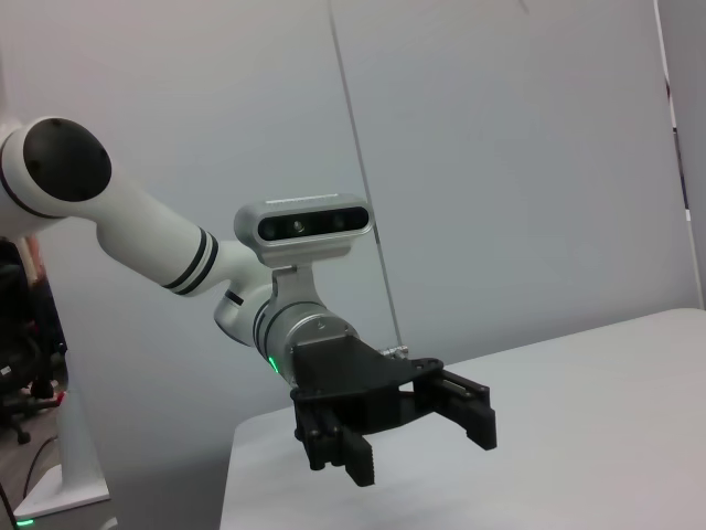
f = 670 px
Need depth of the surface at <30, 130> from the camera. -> ~446 mm.
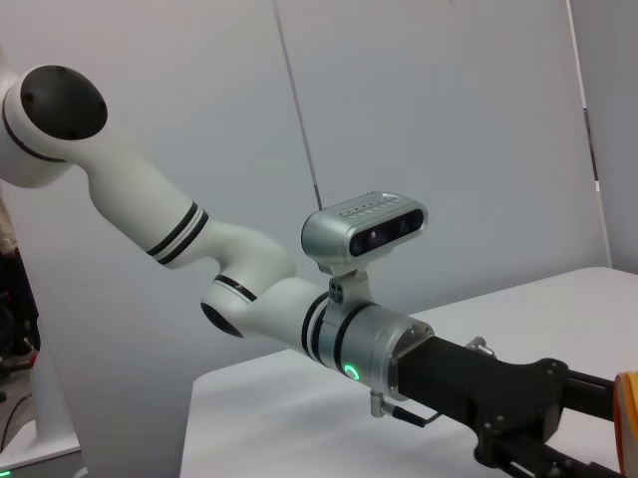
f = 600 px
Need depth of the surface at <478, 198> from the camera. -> ~925 mm.
